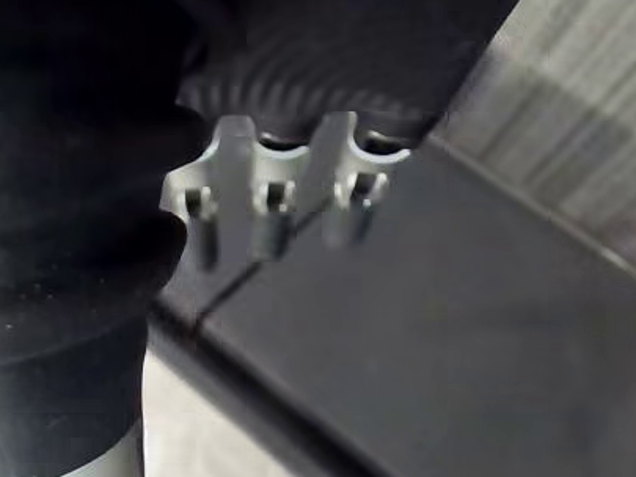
Find the distance between point (x=263, y=240) and the camera. -> 178 mm
Guess how far point (x=597, y=98) is from the lens. -> 610 mm
depth check: point (x=248, y=110) vs point (x=341, y=473), which is farther -> point (x=341, y=473)
Give me the range from the camera to point (x=149, y=291). -> 60 mm
